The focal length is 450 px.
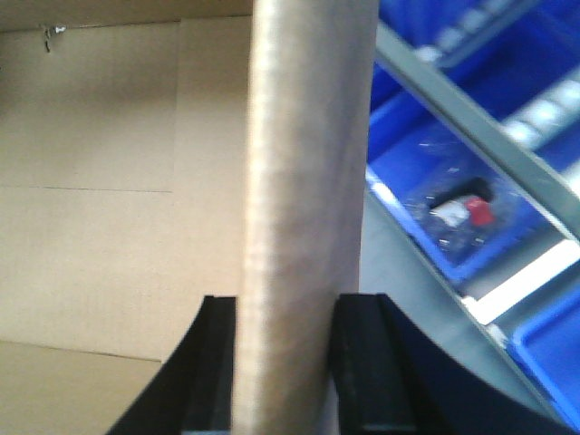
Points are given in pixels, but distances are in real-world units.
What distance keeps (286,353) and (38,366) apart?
0.32 meters

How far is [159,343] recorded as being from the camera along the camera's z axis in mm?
334

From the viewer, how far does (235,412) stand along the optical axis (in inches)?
3.19

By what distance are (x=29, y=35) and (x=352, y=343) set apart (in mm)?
401

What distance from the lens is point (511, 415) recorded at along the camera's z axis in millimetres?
64

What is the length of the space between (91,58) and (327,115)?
32.8cm

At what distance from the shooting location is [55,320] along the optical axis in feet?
1.15

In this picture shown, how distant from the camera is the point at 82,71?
360 mm

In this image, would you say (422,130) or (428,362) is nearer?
(428,362)

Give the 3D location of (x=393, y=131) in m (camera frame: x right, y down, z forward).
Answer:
(0.245, -0.162, 1.075)

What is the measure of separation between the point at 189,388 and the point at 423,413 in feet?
0.13

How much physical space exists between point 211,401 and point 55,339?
0.33 metres

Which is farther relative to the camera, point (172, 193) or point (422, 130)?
point (422, 130)

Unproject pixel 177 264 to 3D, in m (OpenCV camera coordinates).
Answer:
(-0.083, 0.047, 0.330)

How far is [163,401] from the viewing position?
0.07 meters

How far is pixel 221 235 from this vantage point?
32.7cm

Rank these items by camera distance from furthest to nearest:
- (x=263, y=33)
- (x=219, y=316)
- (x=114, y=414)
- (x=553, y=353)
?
(x=553, y=353) > (x=114, y=414) > (x=219, y=316) > (x=263, y=33)

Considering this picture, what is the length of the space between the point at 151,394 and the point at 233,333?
0.02 metres

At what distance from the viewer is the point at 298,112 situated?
8.0 cm

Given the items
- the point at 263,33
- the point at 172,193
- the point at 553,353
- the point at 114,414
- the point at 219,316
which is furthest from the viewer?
the point at 553,353

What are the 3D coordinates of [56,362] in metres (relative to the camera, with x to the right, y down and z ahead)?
(-0.170, 0.119, 0.330)

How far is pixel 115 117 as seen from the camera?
0.35 m

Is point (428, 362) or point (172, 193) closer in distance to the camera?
point (428, 362)
